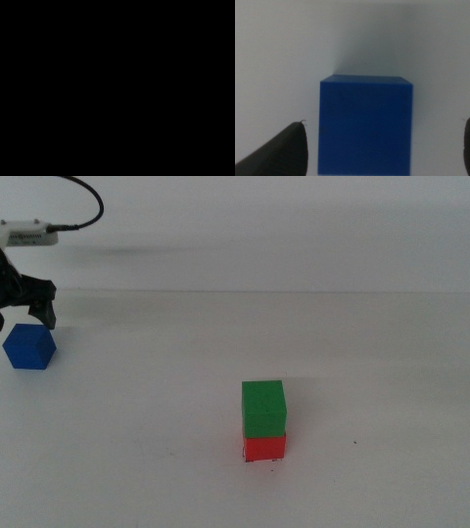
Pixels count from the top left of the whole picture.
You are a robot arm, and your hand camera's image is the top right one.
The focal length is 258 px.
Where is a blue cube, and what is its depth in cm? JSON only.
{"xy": [365, 125], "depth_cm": 14.7}
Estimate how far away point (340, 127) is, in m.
0.147
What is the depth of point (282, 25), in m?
0.181
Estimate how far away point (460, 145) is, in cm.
19.5
